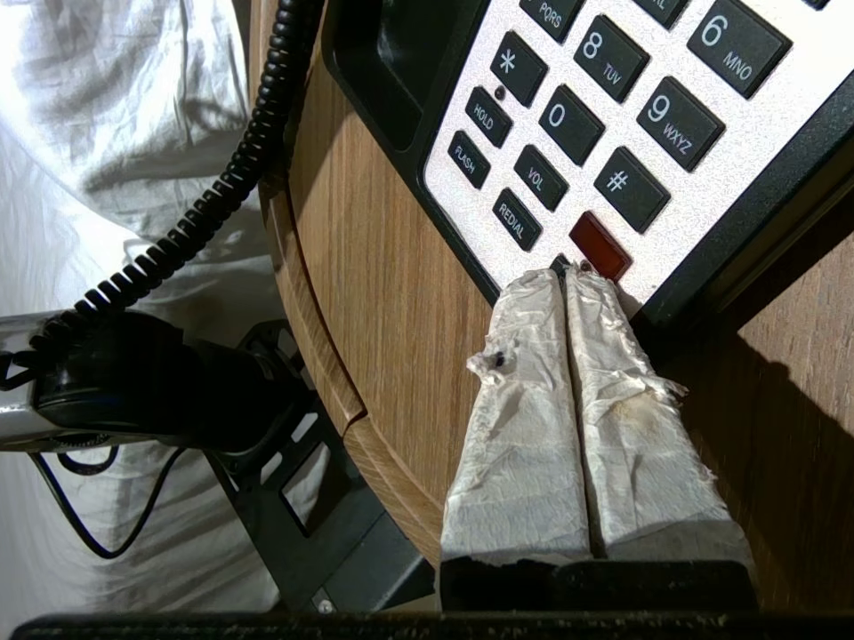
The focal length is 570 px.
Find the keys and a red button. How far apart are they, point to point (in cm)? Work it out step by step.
Keys: pixel (572, 126), depth: about 12.9 cm
Red button: pixel (600, 246), depth: about 12.9 cm
Difference in the image plane: about 2.8 cm
Depth difference = 12.9 - 12.9 = 0.0 cm
Distance = sqrt(difference in the image plane^2 + depth difference^2) = sqrt(2.8^2 + 0.0^2) = 2.8 cm
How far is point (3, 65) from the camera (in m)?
0.364
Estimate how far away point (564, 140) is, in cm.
13.1
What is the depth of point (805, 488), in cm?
13.2
